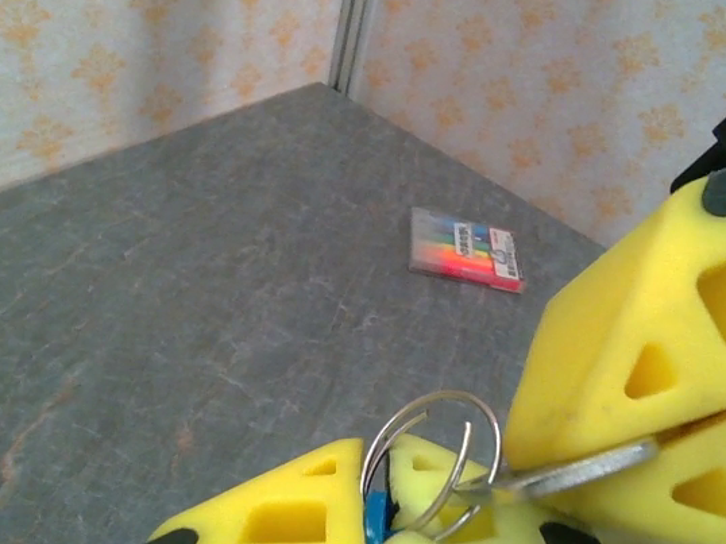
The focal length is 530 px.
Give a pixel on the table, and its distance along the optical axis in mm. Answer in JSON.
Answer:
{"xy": [154, 280], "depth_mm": 509}

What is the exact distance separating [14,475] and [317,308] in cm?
27.2

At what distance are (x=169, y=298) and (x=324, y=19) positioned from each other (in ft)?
1.762

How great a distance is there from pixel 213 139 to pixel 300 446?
43.9 centimetres

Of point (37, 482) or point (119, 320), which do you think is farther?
point (119, 320)

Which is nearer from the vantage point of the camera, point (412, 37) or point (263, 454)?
point (263, 454)

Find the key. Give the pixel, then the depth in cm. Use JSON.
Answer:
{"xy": [613, 458], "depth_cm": 5.3}

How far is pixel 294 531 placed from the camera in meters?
0.074

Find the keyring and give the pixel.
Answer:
(432,397)

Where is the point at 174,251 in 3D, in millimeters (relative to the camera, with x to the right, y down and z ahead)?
(-190, -21, 541)

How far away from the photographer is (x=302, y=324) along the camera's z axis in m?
0.509

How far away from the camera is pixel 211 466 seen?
39.6 cm

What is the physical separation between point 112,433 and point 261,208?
0.991ft

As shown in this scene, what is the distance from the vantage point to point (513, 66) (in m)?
0.739

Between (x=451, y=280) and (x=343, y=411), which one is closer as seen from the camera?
(x=343, y=411)

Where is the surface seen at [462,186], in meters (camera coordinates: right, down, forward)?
(0.140, -0.120, 0.746)

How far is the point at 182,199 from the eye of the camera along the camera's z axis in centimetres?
60.1

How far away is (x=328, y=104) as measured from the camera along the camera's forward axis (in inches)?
32.88

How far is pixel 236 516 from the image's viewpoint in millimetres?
67

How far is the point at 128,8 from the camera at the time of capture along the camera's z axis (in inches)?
22.13
